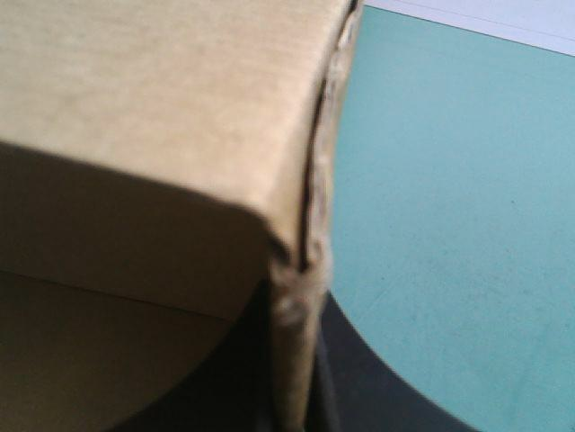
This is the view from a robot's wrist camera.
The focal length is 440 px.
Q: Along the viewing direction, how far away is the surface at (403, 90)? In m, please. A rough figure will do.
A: 0.38
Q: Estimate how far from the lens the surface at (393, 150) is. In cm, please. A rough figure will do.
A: 34
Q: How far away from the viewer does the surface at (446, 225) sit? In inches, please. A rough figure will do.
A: 12
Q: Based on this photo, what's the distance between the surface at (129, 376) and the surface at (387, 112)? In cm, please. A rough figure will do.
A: 27
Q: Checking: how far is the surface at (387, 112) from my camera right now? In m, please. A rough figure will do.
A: 0.36
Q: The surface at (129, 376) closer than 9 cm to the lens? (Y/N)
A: N
